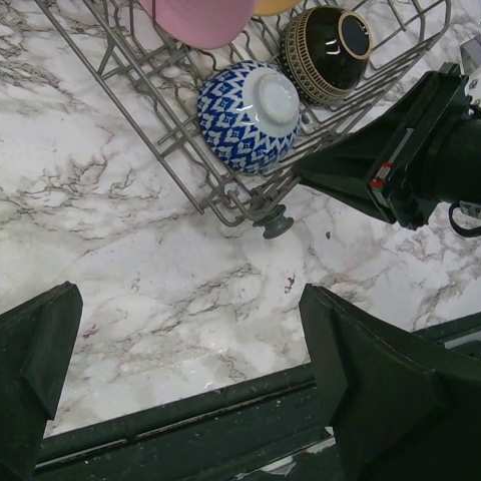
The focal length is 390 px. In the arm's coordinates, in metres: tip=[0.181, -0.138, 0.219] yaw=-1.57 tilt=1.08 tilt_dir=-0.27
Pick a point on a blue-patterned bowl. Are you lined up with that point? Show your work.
Blue-patterned bowl: at (248, 104)
Spot straight below the gripper: (86, 298)
Offset right in the picture: about 0.126 m
Offset up in the picture: about 0.178 m
Picture right, in the arm's axes = (cos(yaw), sin(yaw)) = (cos(-1.57), sin(-1.57)) = (0.001, -1.000)
Picture up, in the arm's axes = (-sin(yaw), cos(yaw)) = (1.000, 0.001)
Move = offset right * picture right + offset up * picture up = 0.126 * (0.001, -1.000) + 0.178 * (1.000, 0.001) = (0.178, -0.126) m
Target = tip + move = (0.181, -0.138) + (0.178, -0.126) = (0.359, -0.264) m
Distance to move = sqrt(0.178^2 + (-0.126)^2) = 0.218 m
Lined up (within 0.02 m)? 0.218 >= 0.02, so no
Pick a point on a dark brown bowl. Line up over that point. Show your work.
Dark brown bowl: at (326, 42)
Spot straight below the gripper: (86, 298)
Offset right in the picture: about 0.223 m
Offset up in the picture: about 0.271 m
Picture right, in the arm's axes = (cos(yaw), sin(yaw)) = (cos(-1.57), sin(-1.57)) = (0.001, -1.000)
Picture up, in the arm's axes = (-sin(yaw), cos(yaw)) = (1.000, 0.001)
Move = offset right * picture right + offset up * picture up = 0.223 * (0.001, -1.000) + 0.271 * (1.000, 0.001) = (0.271, -0.223) m
Target = tip + move = (0.181, -0.138) + (0.271, -0.223) = (0.452, -0.361) m
Distance to move = sqrt(0.271^2 + (-0.223)^2) = 0.351 m
Lined up to begin with (within 0.02 m)? 0.351 >= 0.02, so no
